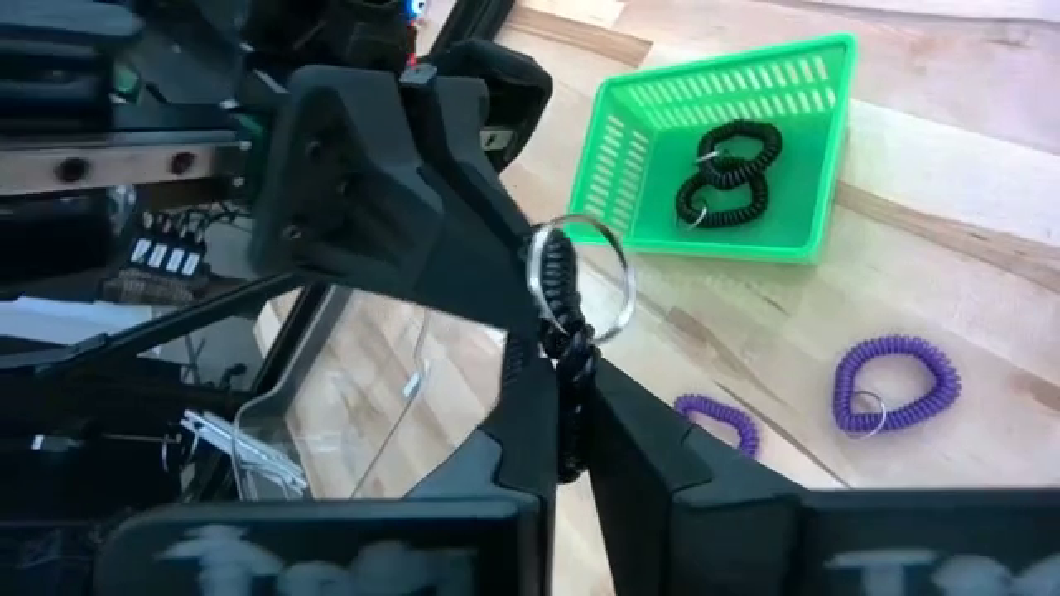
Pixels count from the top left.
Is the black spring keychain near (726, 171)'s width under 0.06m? Yes.
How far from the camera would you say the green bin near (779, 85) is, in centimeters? 29.8
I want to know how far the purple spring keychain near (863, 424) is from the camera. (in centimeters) 25.8
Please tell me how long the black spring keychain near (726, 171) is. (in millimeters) 69
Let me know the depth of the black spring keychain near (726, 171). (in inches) 12.9
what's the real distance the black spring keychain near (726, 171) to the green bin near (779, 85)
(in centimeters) 5.4
